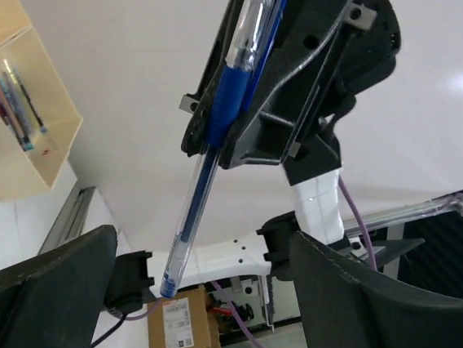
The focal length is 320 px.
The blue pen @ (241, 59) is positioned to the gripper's right.
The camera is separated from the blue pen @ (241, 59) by 4.5 inches.
